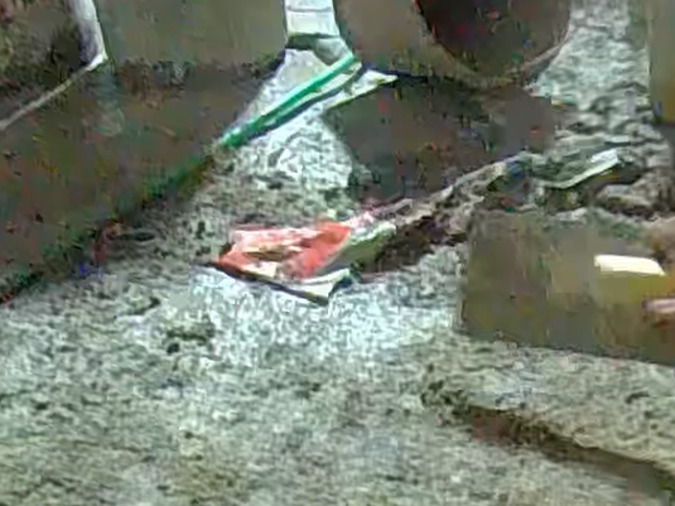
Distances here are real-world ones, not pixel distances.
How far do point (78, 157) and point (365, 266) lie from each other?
0.478 m

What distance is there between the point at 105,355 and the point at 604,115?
640mm

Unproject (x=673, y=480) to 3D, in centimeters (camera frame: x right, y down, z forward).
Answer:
(22.2, 15.0, 62.4)

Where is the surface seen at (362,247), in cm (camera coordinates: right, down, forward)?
(2.4, -0.5, 88.9)

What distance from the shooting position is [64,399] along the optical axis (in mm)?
746

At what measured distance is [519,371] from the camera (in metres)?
0.726

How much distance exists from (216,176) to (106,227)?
5.83 inches

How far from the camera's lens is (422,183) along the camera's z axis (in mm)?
1020

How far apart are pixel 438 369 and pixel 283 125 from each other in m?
0.511

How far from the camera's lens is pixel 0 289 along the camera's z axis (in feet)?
2.896

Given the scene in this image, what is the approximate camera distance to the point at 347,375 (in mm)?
737

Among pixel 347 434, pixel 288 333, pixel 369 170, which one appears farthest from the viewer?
pixel 369 170

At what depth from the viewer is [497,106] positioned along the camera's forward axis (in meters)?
1.150

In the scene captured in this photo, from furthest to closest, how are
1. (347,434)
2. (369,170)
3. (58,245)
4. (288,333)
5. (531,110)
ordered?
(531,110) → (369,170) → (58,245) → (288,333) → (347,434)

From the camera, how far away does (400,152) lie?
107.4cm

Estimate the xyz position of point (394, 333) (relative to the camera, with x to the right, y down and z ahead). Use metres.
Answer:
(0.048, 0.068, 0.790)

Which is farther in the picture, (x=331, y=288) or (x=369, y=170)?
(x=369, y=170)

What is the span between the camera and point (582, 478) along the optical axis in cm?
62.7

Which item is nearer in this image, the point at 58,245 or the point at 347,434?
the point at 347,434

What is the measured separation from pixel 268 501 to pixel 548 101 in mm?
703

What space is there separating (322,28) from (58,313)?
72.7 cm

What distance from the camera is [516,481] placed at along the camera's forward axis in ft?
2.065

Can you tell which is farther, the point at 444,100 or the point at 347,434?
the point at 444,100
